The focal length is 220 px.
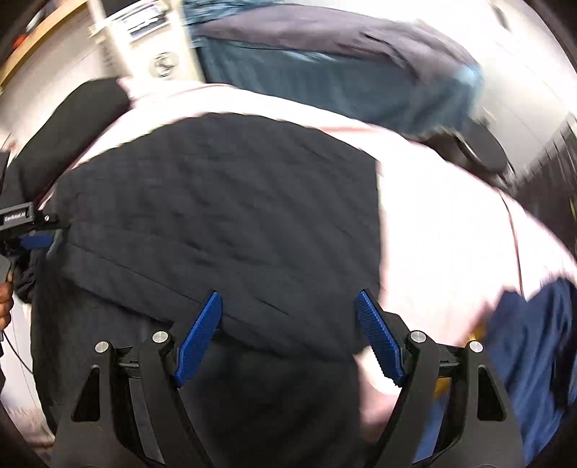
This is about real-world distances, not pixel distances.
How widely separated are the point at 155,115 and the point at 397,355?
52.0cm

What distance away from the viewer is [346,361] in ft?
0.49

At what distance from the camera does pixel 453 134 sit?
626 millimetres

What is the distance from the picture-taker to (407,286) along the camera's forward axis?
0.697 feet

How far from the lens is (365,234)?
0.626 feet

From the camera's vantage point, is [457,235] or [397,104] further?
[397,104]

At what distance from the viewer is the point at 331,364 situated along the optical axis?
14.9 centimetres

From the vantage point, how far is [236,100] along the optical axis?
35.5 centimetres

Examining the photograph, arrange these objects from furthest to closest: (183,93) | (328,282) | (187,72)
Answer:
1. (187,72)
2. (183,93)
3. (328,282)

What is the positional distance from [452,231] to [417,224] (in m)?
0.05

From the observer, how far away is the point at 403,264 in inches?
8.80

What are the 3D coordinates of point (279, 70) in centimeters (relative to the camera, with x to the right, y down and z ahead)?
(-3.3, -78.2, 85.1)

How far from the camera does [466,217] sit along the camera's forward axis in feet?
0.76

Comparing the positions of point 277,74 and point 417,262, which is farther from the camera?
point 277,74

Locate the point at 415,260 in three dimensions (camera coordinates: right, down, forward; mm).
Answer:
(148, 30, 223)

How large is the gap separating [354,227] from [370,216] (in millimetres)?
24

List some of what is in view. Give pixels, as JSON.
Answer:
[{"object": "blue cloth", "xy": [523, 342]}]

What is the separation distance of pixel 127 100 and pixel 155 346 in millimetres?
586
